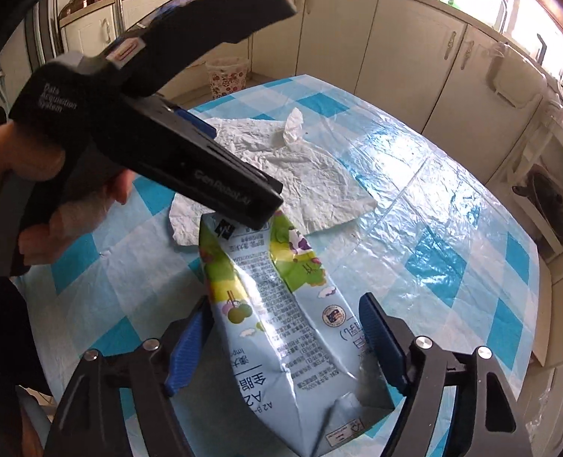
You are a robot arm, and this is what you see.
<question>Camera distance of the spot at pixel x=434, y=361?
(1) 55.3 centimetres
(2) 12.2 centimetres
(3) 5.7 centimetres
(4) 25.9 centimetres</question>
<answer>(3) 5.7 centimetres</answer>
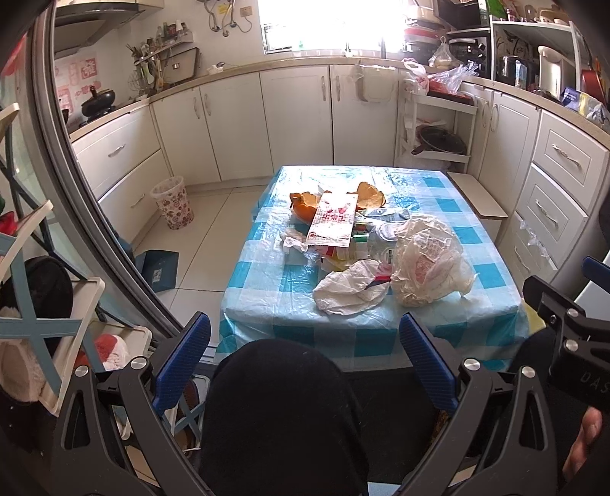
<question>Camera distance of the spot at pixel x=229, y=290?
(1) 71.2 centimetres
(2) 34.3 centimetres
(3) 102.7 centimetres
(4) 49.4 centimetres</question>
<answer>(2) 34.3 centimetres</answer>
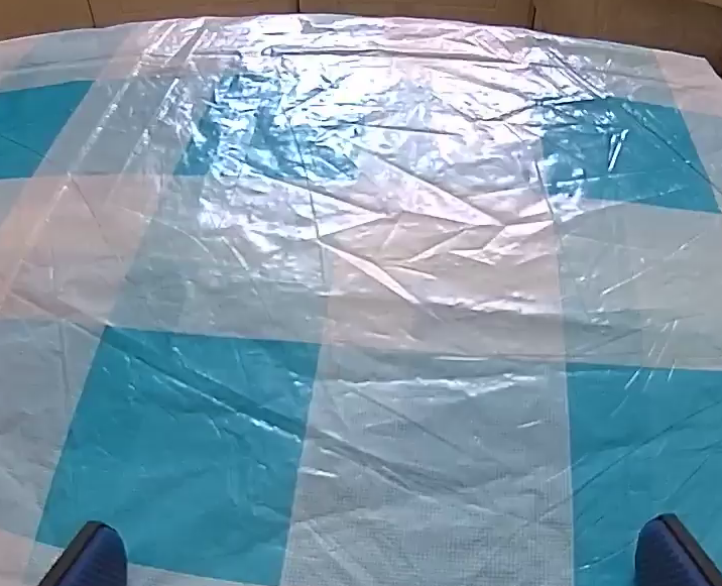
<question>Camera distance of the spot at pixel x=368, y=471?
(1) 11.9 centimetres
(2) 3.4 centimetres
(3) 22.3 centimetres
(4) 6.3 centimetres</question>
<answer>(1) 11.9 centimetres</answer>
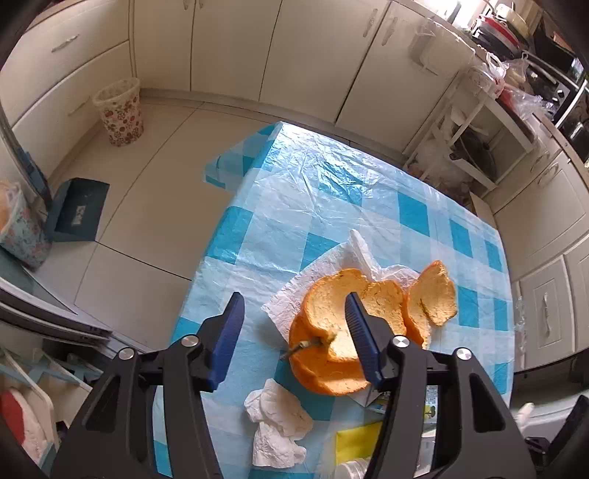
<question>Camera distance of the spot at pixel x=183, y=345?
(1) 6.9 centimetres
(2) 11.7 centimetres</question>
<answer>(1) 6.9 centimetres</answer>
